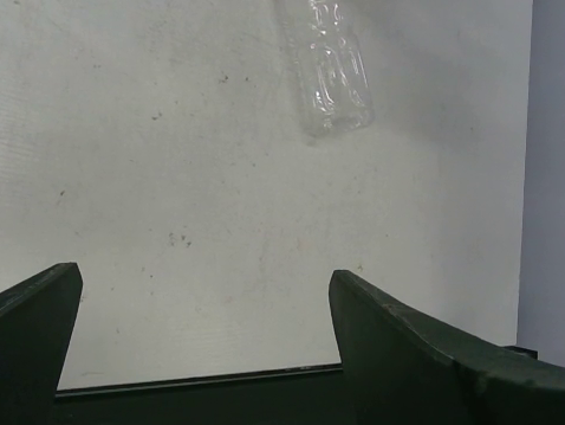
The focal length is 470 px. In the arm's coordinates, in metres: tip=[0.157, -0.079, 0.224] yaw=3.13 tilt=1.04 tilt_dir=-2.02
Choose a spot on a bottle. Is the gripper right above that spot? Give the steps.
Bottle: at (322, 40)
Going straight down, the gripper lands at: (32, 249)
Gap right in the picture: about 0.290 m
Gap up in the picture: about 0.217 m
Picture right, in the arm's axes = (cos(yaw), sin(yaw)) = (cos(3.13), sin(3.13)) = (-1.000, 0.012)
Picture up, in the arm's axes = (-sin(yaw), cos(yaw)) = (-0.012, -1.000)
Move = gap right * picture right + gap up * picture up = 0.290 * (-1.000, 0.012) + 0.217 * (-0.012, -1.000) = (-0.293, -0.214) m
Target = tip + move = (0.157, -0.079) + (-0.293, -0.214) = (-0.136, -0.293) m
Length of the move = sqrt((-0.293)^2 + (-0.214)^2) = 0.363 m
Lined up (within 0.02 m)? 0.363 >= 0.02, so no
